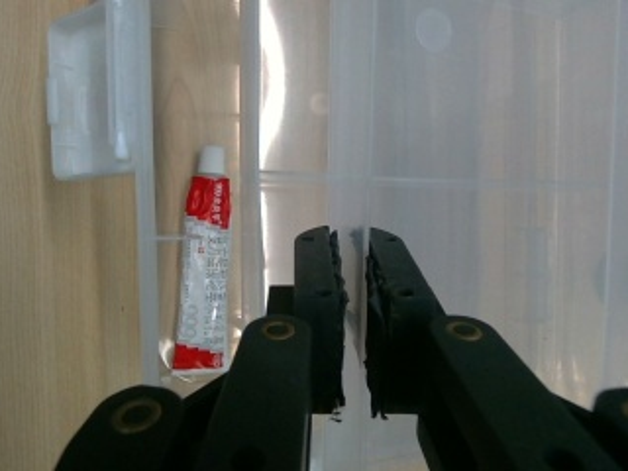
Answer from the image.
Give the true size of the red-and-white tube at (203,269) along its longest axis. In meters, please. 0.114 m
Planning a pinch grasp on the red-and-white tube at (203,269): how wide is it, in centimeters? 2.3 cm
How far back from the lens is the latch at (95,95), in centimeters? 17.3 cm
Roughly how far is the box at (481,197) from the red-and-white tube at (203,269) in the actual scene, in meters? 0.134 m
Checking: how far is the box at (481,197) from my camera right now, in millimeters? 179 mm
